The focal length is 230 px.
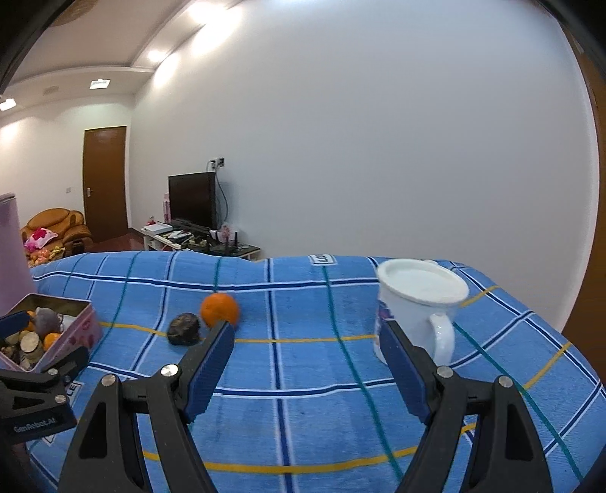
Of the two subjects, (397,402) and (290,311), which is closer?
(397,402)

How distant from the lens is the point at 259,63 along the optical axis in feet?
3.944

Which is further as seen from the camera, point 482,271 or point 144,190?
point 144,190

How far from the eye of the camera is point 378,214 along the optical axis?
112.2cm

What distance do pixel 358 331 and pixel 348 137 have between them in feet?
3.606

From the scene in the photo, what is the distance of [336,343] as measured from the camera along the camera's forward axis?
26.2 cm

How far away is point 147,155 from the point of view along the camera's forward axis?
8.056 feet

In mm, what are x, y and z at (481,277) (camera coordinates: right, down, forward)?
(287, 26, 303)

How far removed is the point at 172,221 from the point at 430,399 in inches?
95.12

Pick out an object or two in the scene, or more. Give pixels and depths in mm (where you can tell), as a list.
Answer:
- plain white wall (360,152): 1078 mm
- brown wooden door (104,182)
- black flat television (192,199): 1730 mm
- low white stand (162,241): 1714 mm
- orange-brown sofa (57,224)

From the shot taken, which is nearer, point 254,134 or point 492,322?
point 492,322

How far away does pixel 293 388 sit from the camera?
0.194 meters

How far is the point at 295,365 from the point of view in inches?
8.86

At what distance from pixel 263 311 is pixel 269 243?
129.7cm

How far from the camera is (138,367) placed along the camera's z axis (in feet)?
0.591

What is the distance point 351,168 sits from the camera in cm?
112.9

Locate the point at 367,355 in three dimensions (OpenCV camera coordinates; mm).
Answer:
(69, 106, 243)

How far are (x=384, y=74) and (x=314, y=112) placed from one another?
462 mm
